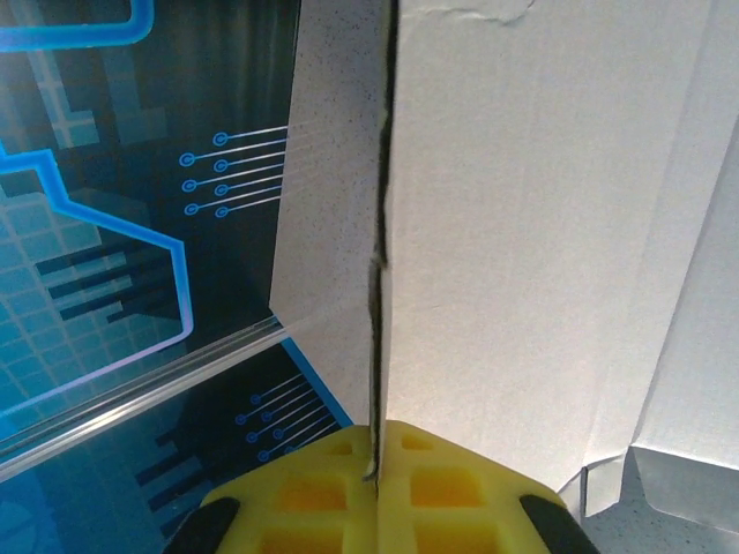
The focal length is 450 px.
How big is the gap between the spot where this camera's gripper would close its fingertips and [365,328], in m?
0.486

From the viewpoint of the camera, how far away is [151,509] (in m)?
0.647

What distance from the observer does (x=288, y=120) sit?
540 millimetres

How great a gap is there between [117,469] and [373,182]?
1.904 feet

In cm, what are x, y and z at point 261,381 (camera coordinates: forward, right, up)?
(81.2, -19.7, -18.0)

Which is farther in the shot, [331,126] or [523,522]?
[331,126]

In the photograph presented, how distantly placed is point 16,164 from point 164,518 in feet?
1.674

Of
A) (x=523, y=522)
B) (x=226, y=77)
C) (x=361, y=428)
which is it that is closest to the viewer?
(x=523, y=522)

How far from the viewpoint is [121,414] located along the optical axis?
2.308 feet

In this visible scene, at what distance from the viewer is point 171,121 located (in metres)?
0.452

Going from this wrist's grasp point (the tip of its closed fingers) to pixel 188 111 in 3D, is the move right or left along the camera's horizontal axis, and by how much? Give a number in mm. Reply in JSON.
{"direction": "left", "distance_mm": 186}

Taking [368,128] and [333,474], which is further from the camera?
[368,128]

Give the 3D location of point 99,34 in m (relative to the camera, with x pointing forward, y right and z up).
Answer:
(0.361, -0.219, 0.200)

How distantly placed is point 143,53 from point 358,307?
0.347 meters

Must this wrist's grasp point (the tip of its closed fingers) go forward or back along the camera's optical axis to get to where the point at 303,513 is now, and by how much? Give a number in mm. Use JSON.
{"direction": "back", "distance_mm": 33}

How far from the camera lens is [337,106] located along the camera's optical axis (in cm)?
45.7

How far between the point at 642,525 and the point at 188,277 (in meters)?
0.583

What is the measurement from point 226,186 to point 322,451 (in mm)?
528

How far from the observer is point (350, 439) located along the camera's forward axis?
83mm

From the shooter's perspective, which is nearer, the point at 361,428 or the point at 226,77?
the point at 361,428

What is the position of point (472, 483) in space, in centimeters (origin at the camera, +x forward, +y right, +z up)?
(6.9, 1.6, -3.1)

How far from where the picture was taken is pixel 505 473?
69 mm

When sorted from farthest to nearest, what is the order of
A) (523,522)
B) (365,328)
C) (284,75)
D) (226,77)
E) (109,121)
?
(365,328) > (284,75) > (226,77) > (109,121) > (523,522)

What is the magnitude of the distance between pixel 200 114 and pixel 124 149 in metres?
0.083

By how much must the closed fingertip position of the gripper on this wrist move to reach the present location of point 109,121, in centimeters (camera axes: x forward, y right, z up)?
(32.3, -24.5, 18.3)

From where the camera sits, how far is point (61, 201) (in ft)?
1.451

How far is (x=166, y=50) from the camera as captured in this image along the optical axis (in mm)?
401
